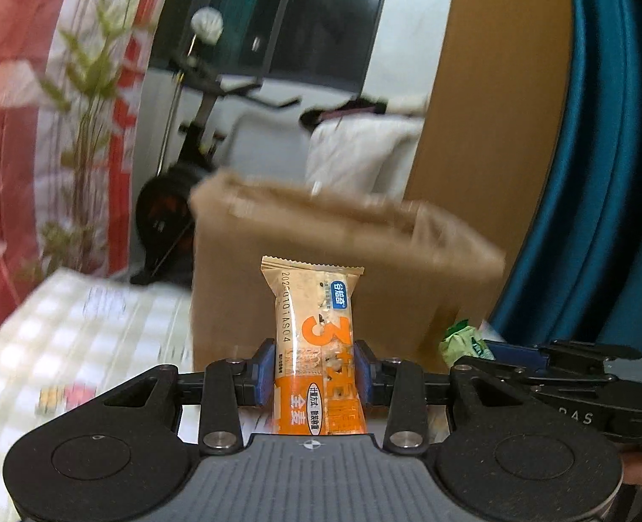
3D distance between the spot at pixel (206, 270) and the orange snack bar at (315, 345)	126 millimeters
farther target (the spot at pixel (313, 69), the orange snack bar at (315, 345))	the spot at pixel (313, 69)
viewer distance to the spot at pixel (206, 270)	224 millimeters
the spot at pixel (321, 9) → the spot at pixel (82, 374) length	1624 millimeters
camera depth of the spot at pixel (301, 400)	117 millimeters
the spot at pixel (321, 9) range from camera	1147 millimeters
